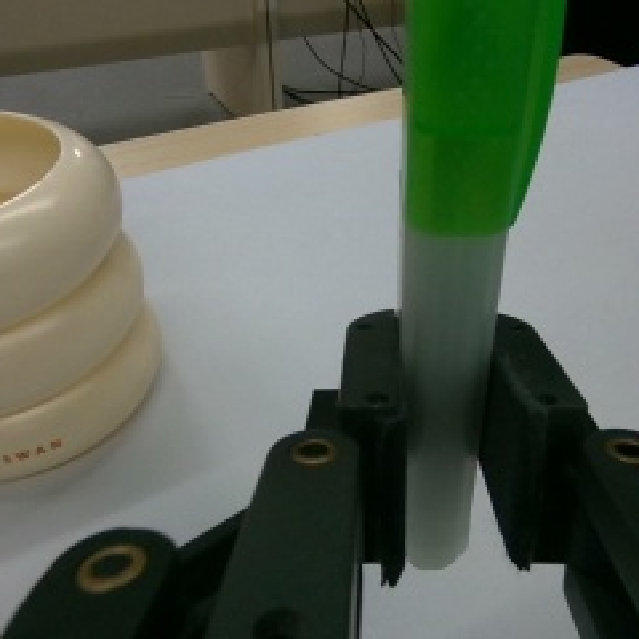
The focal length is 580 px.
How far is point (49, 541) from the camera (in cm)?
18.6
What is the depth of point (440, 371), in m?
0.09
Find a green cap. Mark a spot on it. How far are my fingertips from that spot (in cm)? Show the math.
Where the fingertips would meet: at (441, 352), depth ~ 11.2 cm
Green cap: at (485, 43), depth ~ 6.2 cm
Ahead = object depth - fingertip depth = 6.2 - 11.2 = -5.0 cm
Right of the fingertips ~ 0.0 cm
Down from the fingertips ~ -3.6 cm
Straight-line distance = sqrt(ahead**2 + right**2 + down**2) = sqrt((-5.0)**2 + 0.0**2 + (-3.6)**2) = 6.2 cm
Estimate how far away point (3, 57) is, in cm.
142.0
